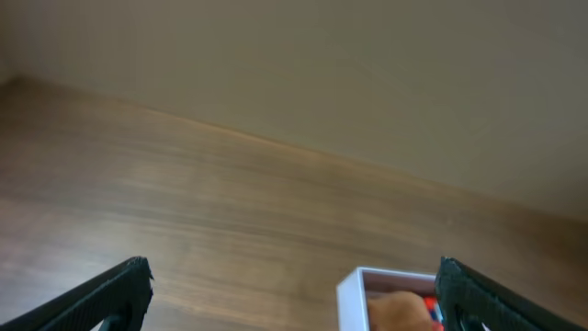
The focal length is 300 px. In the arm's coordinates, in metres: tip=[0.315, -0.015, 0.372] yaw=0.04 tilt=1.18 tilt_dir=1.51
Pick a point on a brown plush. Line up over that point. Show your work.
Brown plush: at (397, 311)
Spot straight below the gripper: below the picture
Gap right in the picture ≈ 0.230 m
Gap up in the picture ≈ 0.084 m
Picture right, in the arm's axes = (cos(yaw), sin(yaw)) = (cos(0.04), sin(0.04)) = (0.999, 0.040)
Picture up, in the arm's axes = (-sin(yaw), cos(yaw)) = (-0.040, 0.999)
Move = gap right × picture right + gap up × picture up = 0.230 × (0.999, 0.040) + 0.084 × (-0.040, 0.999) = (0.226, 0.093) m
Target = tip + move = (0.315, -0.015) + (0.226, 0.093) = (0.541, 0.078) m
Length of the move = √(0.226² + 0.093²) = 0.244 m
Lined up already (within 0.02 m)? 0.244 ≥ 0.02, so no
